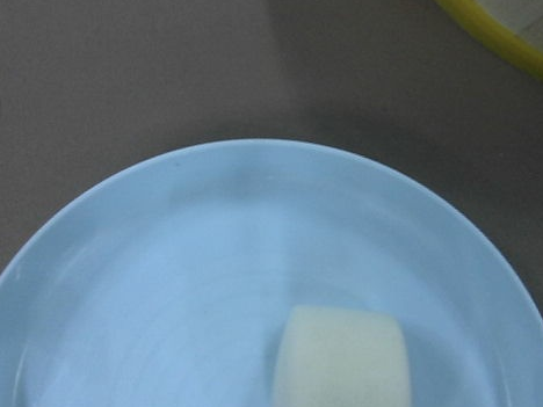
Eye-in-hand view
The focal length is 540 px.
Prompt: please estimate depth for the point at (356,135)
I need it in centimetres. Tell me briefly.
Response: 18.5 cm from the camera.

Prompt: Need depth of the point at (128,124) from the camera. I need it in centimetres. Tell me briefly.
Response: About 18.4 cm from the camera.

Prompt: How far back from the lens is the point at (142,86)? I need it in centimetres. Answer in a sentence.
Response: The camera is 18.4 cm from the point at (142,86).

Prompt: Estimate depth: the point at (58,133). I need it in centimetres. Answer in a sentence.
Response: I'd estimate 18.4 cm.

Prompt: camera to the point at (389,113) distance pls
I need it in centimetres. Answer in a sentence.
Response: The camera is 18.5 cm from the point at (389,113).

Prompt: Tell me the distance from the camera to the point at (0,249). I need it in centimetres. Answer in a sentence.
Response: The point at (0,249) sits about 18.5 cm away.

